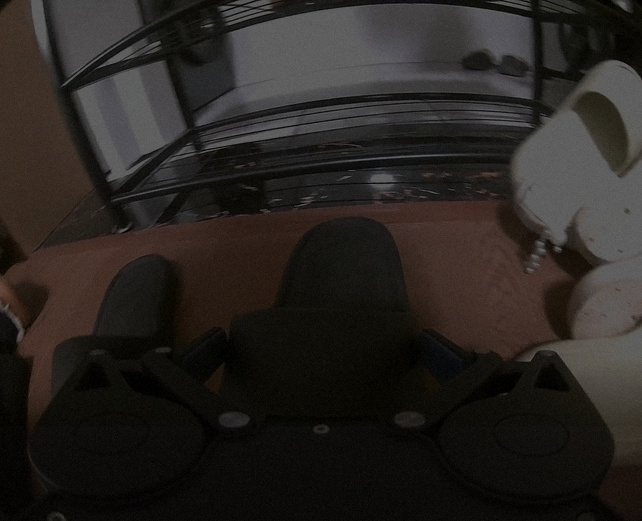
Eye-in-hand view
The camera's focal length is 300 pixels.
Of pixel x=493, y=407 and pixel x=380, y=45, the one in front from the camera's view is pixel x=493, y=407.
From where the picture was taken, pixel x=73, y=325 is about 261 mm away.
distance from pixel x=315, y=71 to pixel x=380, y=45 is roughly 375 mm
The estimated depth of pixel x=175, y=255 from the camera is 317 mm.
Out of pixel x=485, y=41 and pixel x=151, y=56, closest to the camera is pixel x=151, y=56.
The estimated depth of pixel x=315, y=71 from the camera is 1328 mm.
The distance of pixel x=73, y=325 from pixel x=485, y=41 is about 1889 mm.
